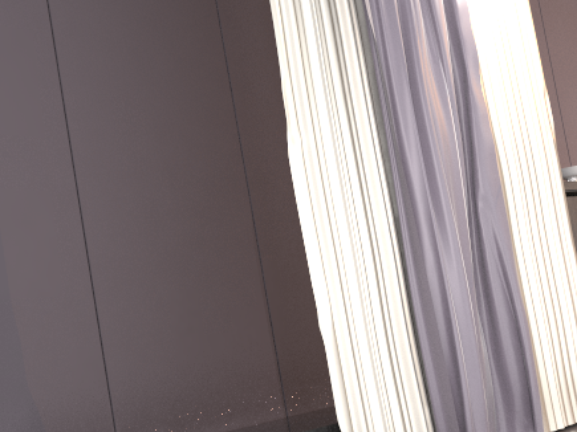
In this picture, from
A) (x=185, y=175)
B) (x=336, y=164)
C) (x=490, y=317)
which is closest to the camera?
(x=336, y=164)

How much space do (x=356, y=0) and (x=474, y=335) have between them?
1585 mm

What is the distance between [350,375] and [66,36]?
2.13 m

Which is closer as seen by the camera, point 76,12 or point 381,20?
point 381,20

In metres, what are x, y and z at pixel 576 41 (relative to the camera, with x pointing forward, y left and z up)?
(8.55, -2.13, 1.30)

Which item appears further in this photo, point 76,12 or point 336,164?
point 76,12

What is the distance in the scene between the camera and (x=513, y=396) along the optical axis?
207 inches

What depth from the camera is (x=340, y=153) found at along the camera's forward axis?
499 cm

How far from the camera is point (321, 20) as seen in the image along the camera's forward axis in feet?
16.6

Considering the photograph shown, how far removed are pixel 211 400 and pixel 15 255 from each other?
1191 millimetres

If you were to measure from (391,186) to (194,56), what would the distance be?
148 cm

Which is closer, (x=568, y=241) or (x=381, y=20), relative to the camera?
(x=381, y=20)

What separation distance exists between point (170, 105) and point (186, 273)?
0.84m

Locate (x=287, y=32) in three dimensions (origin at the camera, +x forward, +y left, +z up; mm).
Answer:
(4941, 2, 767)

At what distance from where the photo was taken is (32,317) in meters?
5.21

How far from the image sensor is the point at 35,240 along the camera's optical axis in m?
5.30

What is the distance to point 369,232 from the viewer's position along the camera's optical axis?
5.01 metres

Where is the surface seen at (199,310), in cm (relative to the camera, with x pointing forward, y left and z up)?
(580, 42, -46)

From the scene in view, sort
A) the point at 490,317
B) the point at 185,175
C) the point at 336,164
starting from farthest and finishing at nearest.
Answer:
the point at 185,175, the point at 490,317, the point at 336,164

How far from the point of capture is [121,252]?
5574 mm

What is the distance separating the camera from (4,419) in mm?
5042

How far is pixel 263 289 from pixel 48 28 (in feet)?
5.43

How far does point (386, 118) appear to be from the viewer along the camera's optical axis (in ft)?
16.6
